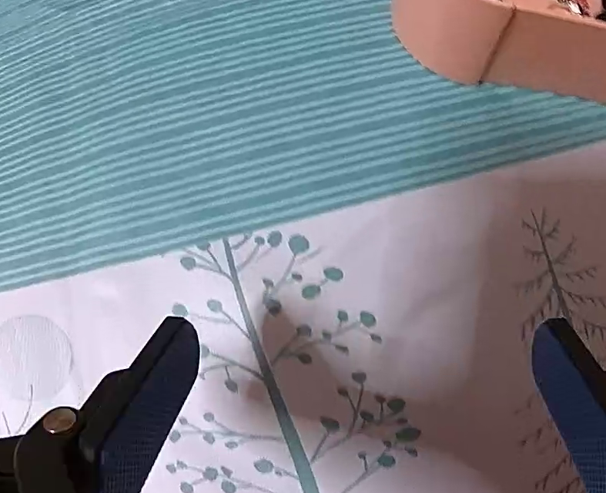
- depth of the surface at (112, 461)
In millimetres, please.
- Approximately 76 mm.
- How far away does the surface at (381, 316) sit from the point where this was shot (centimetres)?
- 15.1 cm, roughly.
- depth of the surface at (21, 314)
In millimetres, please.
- Approximately 163 mm.
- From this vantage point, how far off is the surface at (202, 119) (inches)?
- Somewhere near 6.7 in.
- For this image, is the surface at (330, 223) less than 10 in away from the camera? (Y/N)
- Y
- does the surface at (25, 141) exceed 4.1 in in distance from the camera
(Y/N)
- Y
